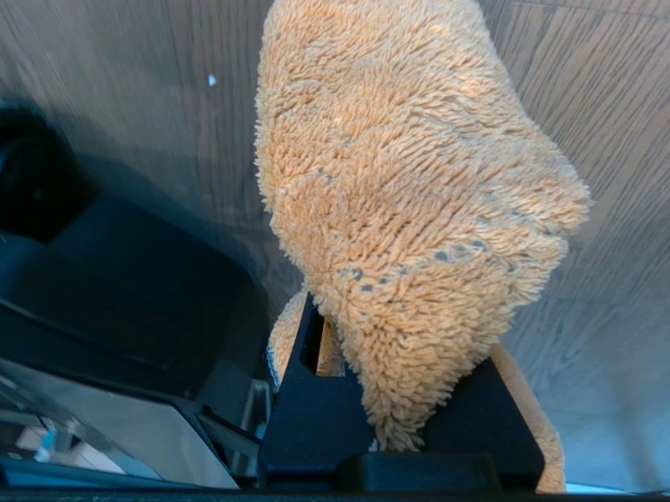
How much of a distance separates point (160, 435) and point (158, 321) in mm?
99

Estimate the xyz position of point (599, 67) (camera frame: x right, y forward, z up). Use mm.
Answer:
(195, 328, 135)

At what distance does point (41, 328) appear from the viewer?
0.28m

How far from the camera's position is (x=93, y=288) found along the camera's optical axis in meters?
0.32

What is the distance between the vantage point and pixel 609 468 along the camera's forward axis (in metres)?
0.90

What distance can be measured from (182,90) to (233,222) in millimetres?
156

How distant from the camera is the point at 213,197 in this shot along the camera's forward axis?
48.1cm

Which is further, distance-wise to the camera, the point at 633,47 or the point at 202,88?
the point at 202,88

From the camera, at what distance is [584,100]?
34.8 cm

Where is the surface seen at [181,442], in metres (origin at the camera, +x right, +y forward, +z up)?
(-0.133, 0.389, -0.166)

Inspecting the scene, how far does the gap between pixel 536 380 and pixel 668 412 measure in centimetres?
23.3

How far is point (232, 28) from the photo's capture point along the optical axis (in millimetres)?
346

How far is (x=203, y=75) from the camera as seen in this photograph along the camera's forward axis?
1.244 ft

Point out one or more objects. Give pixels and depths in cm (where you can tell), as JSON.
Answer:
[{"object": "orange-tan fuzzy cloth", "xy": [406, 182]}, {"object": "floor", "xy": [658, 210], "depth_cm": 41.7}]

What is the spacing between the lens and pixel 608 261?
47.6 cm

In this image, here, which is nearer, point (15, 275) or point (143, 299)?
point (15, 275)

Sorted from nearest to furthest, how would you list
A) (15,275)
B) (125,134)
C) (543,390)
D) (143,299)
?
(15,275)
(143,299)
(125,134)
(543,390)

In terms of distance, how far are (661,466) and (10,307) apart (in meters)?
1.09
